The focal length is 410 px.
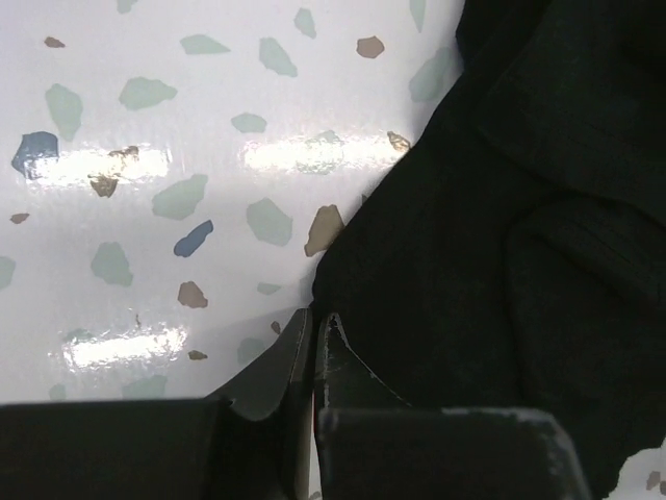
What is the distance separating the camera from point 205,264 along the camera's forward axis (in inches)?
5.56

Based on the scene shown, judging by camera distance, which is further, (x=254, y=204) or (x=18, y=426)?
(x=254, y=204)

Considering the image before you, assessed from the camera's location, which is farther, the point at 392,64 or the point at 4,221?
the point at 392,64

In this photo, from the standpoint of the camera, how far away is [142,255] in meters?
0.14

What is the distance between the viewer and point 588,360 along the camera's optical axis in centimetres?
14.8

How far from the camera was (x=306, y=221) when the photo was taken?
14.8cm

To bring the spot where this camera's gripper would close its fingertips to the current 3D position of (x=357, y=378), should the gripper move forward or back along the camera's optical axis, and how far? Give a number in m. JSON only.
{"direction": "back", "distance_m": 0.063}

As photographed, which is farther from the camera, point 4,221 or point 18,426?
point 4,221

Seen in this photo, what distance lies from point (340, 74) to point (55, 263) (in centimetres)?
11.5

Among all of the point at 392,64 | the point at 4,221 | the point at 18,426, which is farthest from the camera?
the point at 392,64

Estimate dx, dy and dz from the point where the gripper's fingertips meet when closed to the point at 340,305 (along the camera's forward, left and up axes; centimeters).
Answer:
(-0.1, -0.9, 0.6)

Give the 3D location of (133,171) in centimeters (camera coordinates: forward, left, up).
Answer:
(13.3, 6.8, 2.7)

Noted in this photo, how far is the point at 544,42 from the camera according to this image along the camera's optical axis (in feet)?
0.38

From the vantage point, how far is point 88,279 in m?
0.13

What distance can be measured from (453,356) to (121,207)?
12.9 centimetres

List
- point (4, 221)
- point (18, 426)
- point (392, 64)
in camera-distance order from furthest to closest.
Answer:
point (392, 64) > point (4, 221) > point (18, 426)

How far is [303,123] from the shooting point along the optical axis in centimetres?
14.4

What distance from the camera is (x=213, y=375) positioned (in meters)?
0.15

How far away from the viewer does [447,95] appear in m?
0.14

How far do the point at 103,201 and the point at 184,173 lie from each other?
1.08 inches

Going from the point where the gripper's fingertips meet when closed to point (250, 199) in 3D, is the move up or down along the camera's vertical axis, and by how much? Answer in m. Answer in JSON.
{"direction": "up", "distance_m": 0.043}

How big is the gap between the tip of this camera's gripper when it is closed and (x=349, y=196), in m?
0.05

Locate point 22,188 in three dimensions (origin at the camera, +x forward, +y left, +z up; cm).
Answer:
(12.6, 10.0, 2.1)

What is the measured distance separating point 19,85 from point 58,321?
0.244ft

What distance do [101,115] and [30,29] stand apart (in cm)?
3.0

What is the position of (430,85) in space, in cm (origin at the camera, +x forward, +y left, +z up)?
(15.3, -3.4, 6.3)
